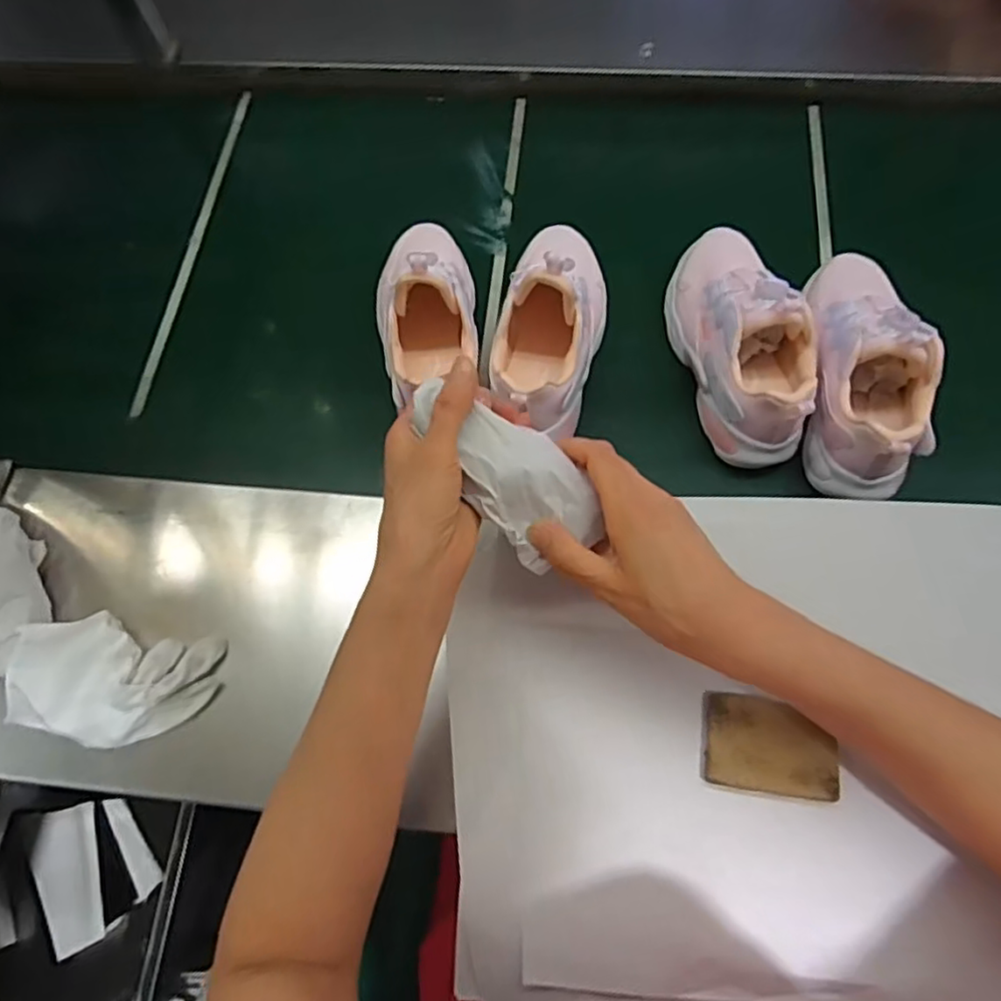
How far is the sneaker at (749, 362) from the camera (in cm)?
55.1
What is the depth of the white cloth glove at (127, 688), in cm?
47.4
